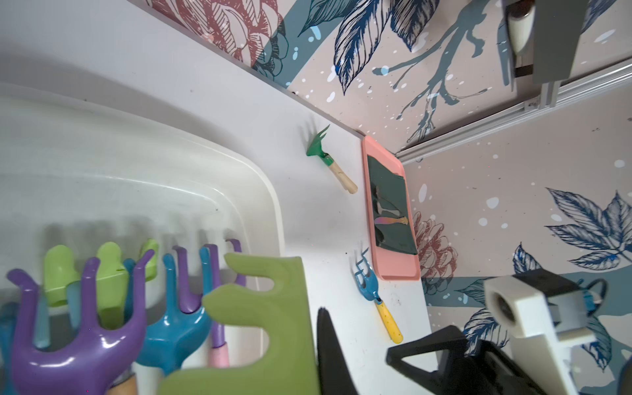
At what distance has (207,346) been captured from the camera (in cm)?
23.8

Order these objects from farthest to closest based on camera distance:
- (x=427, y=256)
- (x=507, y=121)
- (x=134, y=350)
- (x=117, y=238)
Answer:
1. (x=427, y=256)
2. (x=507, y=121)
3. (x=117, y=238)
4. (x=134, y=350)

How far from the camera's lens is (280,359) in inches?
2.83

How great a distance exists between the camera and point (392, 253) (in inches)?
23.82

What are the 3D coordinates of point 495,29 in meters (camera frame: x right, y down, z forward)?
(0.370, -0.307, 0.444)

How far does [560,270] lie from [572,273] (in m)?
0.020

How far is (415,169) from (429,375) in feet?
2.445

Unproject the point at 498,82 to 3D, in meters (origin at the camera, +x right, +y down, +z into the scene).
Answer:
(0.499, -0.276, 0.590)

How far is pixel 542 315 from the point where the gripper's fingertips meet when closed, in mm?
157

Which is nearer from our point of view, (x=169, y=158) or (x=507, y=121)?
(x=169, y=158)

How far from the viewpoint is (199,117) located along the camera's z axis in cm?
30.3

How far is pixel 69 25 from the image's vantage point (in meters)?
0.225

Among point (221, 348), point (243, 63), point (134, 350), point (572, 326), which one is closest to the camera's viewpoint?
point (572, 326)

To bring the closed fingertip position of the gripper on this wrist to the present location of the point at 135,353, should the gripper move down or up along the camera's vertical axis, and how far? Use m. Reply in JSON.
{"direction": "down", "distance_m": 0.074}

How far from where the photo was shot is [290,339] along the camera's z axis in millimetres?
77

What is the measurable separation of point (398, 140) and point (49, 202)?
2.750 ft

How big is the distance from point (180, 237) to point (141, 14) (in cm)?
27.0

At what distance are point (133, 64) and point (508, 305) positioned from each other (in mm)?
425

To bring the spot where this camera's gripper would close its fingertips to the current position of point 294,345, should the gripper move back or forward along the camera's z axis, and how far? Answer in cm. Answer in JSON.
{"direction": "back", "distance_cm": 2.1}

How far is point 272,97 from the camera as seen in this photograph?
41.7 cm

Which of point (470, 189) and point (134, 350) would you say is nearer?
point (134, 350)

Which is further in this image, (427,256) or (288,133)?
(427,256)

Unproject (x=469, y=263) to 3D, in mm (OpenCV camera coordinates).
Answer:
(497, 207, 699)

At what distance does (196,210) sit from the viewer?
265 mm

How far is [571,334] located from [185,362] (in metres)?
0.309

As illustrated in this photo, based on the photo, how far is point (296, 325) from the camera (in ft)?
0.268

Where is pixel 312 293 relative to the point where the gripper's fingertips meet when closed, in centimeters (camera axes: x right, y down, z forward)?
(0.1, 10.5, 27.2)
